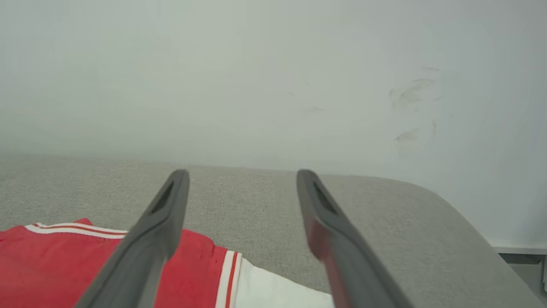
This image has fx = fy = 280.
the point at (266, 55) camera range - 0.53 meters
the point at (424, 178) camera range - 0.67 meters
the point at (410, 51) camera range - 0.54 meters
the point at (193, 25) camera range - 0.50 meters
